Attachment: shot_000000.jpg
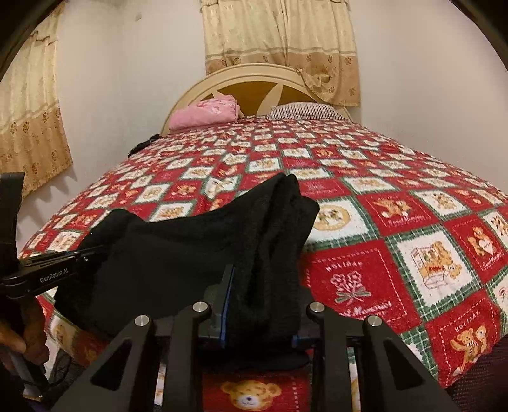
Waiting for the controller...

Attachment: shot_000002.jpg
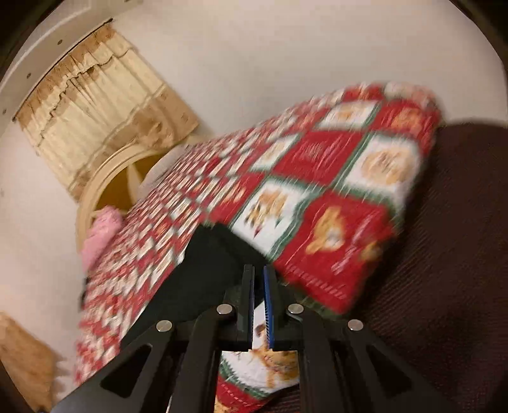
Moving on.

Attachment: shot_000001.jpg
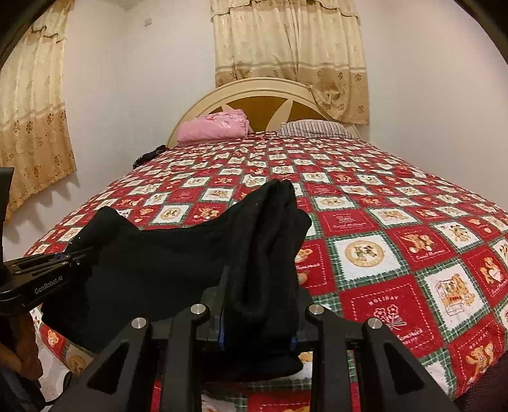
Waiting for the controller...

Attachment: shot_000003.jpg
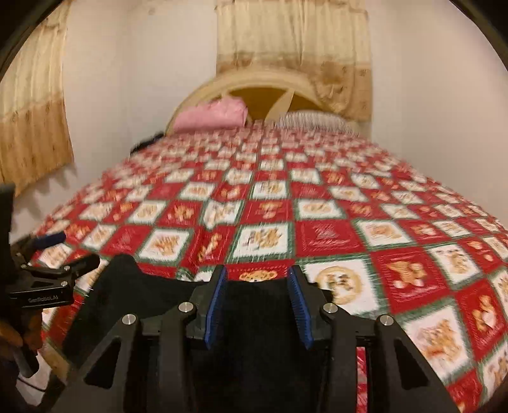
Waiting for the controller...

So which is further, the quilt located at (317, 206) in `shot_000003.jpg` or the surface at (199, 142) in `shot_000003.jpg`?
the surface at (199, 142) in `shot_000003.jpg`
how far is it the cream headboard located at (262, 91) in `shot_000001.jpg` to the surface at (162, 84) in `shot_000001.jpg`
roughly 1019 millimetres
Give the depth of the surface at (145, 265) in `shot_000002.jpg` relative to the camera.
roughly 464 millimetres
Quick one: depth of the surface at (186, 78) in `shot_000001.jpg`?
roughly 1593 millimetres
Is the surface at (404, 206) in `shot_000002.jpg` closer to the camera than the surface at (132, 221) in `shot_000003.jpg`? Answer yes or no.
yes
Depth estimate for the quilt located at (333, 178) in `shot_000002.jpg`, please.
roughly 166 millimetres
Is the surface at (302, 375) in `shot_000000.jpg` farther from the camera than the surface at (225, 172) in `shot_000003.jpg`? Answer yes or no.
no
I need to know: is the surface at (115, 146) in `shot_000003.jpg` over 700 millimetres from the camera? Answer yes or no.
yes
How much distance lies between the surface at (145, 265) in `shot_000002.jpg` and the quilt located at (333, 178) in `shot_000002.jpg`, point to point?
roughly 505 millimetres
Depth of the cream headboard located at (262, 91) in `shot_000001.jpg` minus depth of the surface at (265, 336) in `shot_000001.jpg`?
roughly 1520 millimetres
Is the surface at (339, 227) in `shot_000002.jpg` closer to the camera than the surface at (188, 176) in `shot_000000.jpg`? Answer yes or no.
yes
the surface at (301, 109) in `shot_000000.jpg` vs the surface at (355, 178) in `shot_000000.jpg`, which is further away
the surface at (301, 109) in `shot_000000.jpg`
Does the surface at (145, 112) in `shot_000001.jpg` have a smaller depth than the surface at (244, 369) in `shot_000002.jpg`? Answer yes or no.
no
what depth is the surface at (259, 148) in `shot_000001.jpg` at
roughly 1058 millimetres
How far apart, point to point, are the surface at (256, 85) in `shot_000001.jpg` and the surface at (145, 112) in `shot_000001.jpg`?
roughly 1176 millimetres
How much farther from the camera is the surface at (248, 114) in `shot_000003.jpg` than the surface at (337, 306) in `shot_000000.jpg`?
1439 millimetres
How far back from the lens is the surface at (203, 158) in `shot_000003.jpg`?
roughly 698 millimetres
